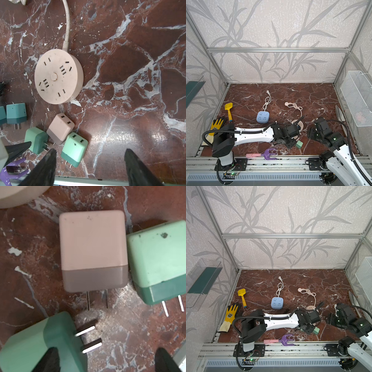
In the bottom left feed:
The pink plug located at (92, 250) is at a depth of 114 mm.
Side to side, the width of the pink plug located at (92, 250) is about 40 mm.
The vector from the light green plug located at (163, 262) to the pink plug located at (92, 250) has a length of 46 mm.
From where the picture was taken, the light green plug located at (163, 262) is about 121 mm away.
